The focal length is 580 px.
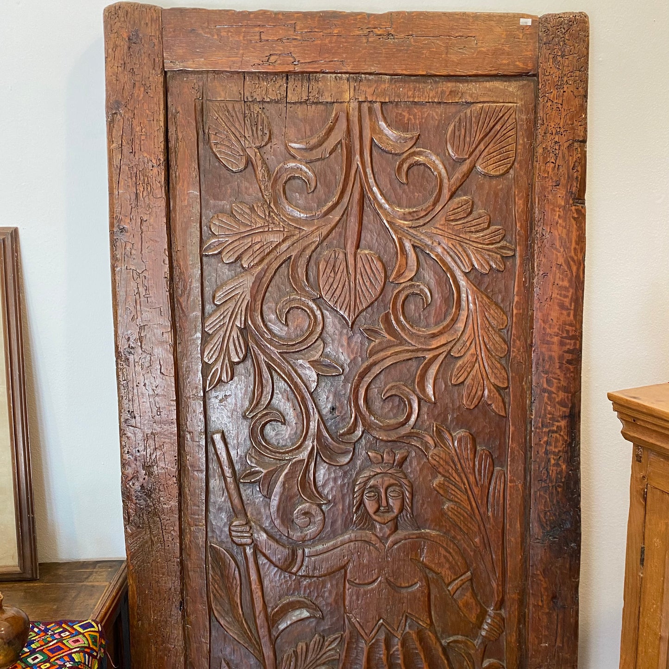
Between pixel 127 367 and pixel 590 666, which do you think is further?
pixel 590 666

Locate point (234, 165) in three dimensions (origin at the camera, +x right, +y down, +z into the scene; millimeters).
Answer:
(-205, -344, 1175)

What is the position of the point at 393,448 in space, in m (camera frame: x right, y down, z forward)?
(0.13, 0.24, 1.24)

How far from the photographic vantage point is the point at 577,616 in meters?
1.26

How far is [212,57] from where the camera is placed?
1.14 m

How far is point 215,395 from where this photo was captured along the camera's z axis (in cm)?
121

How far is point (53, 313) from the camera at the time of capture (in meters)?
1.26

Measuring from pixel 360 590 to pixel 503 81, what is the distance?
111 cm

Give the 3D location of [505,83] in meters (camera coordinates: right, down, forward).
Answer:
(0.35, -0.52, 1.19)

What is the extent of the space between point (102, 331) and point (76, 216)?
252 mm

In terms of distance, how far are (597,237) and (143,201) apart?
3.26 feet

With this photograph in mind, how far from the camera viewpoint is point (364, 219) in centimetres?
120

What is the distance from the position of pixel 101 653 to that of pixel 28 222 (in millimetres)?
876

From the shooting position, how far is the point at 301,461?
1.22 meters

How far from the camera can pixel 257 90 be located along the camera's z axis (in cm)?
116

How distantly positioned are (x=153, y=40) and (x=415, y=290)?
2.35 feet

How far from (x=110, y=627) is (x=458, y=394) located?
0.86 m

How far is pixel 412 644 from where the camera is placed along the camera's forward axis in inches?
49.6

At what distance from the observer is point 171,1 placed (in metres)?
1.20
